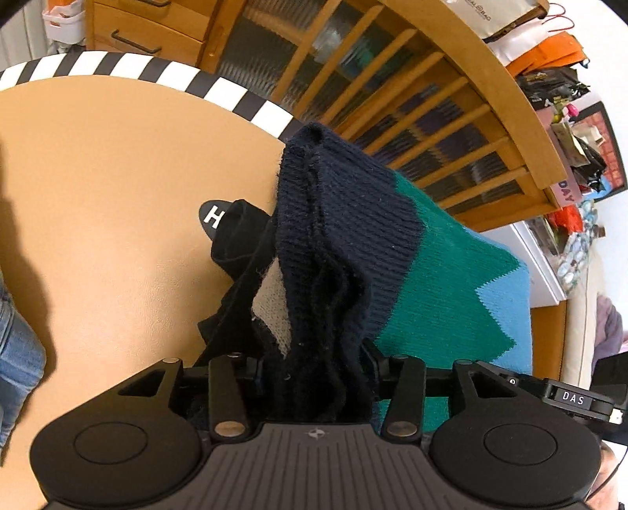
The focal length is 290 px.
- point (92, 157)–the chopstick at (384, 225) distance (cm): no chopstick in this image
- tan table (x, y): (98, 195)
